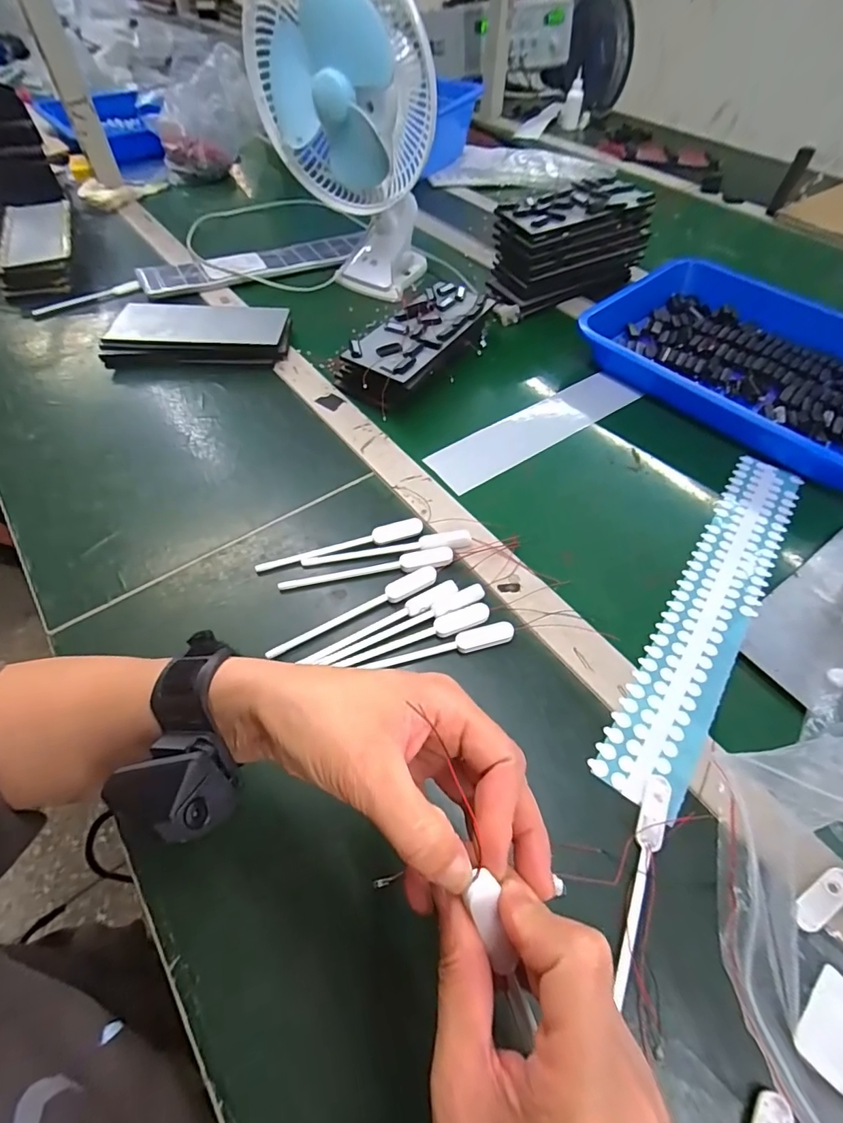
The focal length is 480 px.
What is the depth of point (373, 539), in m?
0.414
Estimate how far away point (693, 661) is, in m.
0.403
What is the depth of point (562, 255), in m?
0.617
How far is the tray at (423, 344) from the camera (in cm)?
55.9
